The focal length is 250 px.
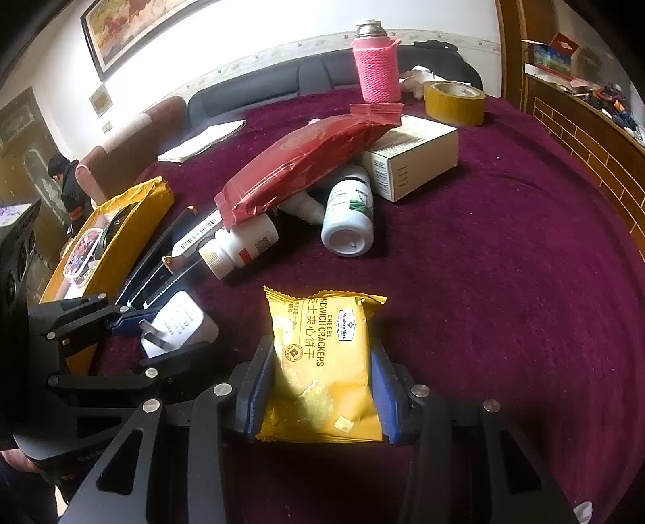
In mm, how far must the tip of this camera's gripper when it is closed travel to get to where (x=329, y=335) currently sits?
24

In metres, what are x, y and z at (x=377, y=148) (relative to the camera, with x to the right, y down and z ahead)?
(0.047, -0.105, 0.178)

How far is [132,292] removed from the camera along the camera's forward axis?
19.8 cm

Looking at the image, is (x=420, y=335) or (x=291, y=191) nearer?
(x=420, y=335)

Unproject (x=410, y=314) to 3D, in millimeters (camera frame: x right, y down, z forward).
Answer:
(54, 21, 138)

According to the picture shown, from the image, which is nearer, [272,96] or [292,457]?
[292,457]

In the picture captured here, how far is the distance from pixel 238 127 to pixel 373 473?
590 millimetres

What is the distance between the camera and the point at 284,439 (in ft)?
0.324

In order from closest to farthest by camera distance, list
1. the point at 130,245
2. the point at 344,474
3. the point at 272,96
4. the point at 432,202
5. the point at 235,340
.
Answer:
the point at 344,474 < the point at 235,340 < the point at 432,202 < the point at 130,245 < the point at 272,96

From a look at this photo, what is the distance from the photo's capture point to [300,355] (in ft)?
0.350

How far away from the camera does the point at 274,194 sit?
0.531 ft

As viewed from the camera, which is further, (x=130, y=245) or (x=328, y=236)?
(x=130, y=245)

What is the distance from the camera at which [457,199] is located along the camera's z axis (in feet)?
0.611

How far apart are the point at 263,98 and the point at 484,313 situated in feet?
5.058

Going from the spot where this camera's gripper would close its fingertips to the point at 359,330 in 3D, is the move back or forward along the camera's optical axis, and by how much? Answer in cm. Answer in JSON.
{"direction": "back", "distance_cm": 2.2}

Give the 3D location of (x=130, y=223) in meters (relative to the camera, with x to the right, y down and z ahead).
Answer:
(-0.221, -0.064, 0.224)

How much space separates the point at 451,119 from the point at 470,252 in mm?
280

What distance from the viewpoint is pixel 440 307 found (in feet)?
0.446

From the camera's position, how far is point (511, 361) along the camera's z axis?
10.4cm

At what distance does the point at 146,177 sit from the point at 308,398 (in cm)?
58.0

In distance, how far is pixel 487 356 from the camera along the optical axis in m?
0.110

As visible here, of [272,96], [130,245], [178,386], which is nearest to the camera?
[178,386]

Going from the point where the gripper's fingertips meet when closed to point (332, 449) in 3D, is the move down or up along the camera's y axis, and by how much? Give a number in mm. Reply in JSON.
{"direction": "down", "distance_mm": 50}

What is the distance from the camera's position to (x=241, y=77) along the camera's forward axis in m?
1.108

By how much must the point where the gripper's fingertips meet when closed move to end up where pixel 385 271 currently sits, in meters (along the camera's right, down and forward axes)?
(0.043, -0.041, 0.031)

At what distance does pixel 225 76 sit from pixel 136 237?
1714 millimetres

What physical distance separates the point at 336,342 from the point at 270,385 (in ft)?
0.113
